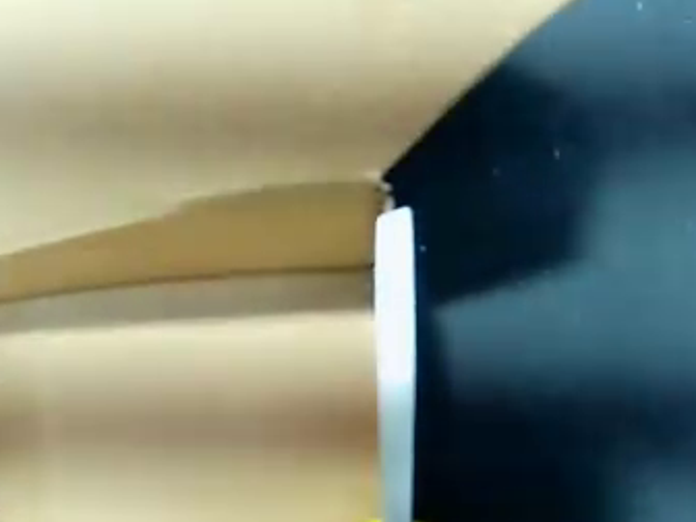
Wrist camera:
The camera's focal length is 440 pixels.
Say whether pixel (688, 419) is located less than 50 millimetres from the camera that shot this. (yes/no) no
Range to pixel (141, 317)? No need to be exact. 115 millimetres
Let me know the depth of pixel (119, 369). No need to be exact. 113 millimetres
